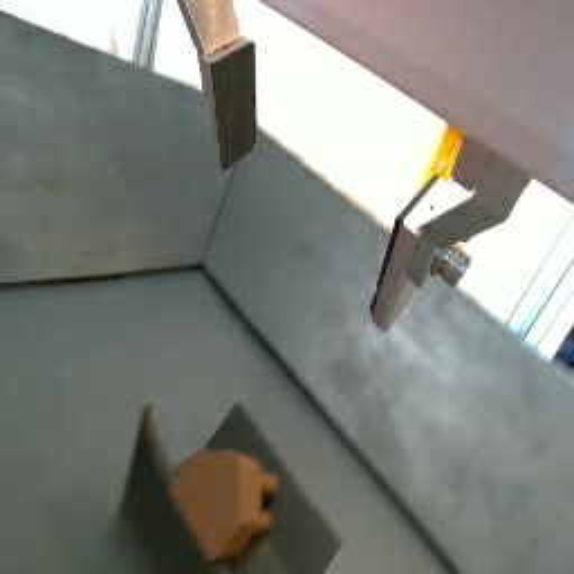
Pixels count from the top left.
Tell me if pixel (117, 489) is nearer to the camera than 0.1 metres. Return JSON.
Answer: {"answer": false}
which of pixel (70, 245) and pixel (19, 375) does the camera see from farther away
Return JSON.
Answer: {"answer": "pixel (70, 245)"}
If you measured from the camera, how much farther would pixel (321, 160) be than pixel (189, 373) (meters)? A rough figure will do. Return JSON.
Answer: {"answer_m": 0.27}
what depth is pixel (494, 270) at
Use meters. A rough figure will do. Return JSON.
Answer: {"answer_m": 0.49}
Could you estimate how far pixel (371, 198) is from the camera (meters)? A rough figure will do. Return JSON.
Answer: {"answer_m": 0.59}
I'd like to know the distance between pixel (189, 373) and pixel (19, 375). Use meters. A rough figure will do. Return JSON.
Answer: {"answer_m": 0.14}
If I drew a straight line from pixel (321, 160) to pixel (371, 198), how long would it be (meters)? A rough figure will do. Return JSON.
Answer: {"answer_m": 0.11}
